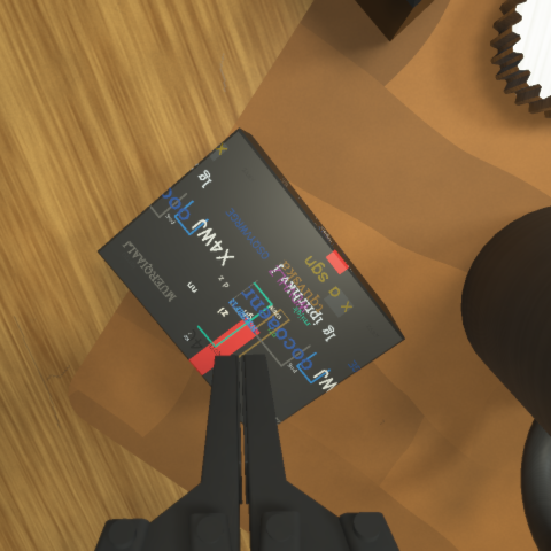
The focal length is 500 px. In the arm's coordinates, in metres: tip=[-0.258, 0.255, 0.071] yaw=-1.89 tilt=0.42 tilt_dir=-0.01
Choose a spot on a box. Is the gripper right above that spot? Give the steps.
Box: pixel (251, 277)
Where the gripper would land: (253, 336)
Offset right in the image ~ 0.001 m
Offset up in the image ~ 0.019 m
Image right, in the arm's axes = (cos(yaw), sin(yaw)) = (cos(-1.89), sin(-1.89)) = (-0.314, -0.949)
Image up, in the arm's axes = (-sin(yaw), cos(yaw)) = (0.949, -0.314)
Move = offset right * image right + offset up * image up = 0.001 * (-0.314, -0.949) + 0.019 * (0.949, -0.314) = (0.018, -0.007) m
Goal = tip + move = (-0.258, 0.255) + (0.018, -0.007) = (-0.240, 0.248) m
Distance to move = sqrt(0.018**2 + (-0.007)**2) = 0.019 m
Lined up (within 0.02 m)? 0.019 < 0.02, so yes
